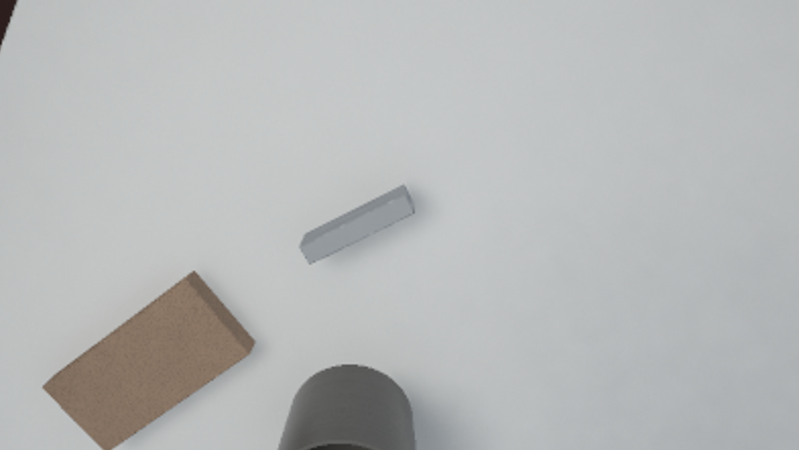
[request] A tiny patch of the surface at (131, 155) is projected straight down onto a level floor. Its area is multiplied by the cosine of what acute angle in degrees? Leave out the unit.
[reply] 0
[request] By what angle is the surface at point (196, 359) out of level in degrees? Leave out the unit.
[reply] 0
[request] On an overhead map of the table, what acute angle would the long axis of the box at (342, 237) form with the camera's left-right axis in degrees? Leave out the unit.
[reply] 27
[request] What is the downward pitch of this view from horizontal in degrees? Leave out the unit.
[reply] 75
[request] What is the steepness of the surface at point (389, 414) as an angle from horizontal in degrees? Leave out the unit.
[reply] 89
